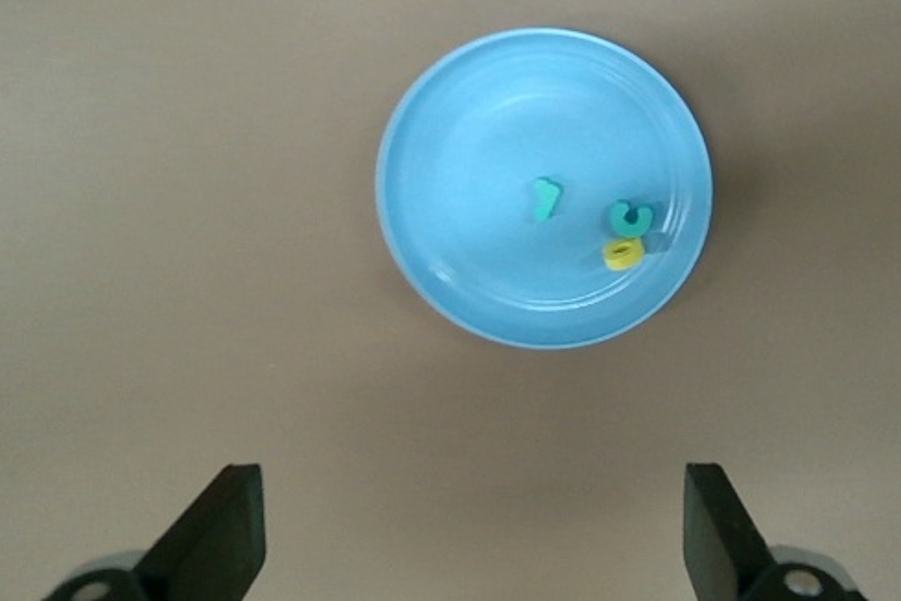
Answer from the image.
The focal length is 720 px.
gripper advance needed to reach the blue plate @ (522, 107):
27 centimeters
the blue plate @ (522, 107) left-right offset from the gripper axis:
right by 1 centimeter
